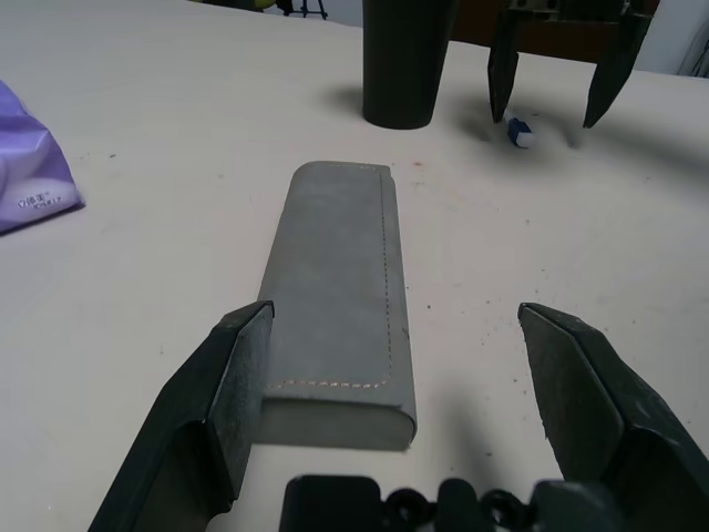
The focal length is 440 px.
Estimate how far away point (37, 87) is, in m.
0.387
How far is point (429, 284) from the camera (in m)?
0.205
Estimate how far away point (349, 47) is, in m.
0.566
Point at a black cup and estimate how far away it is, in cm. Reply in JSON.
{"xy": [407, 32], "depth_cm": 30.2}
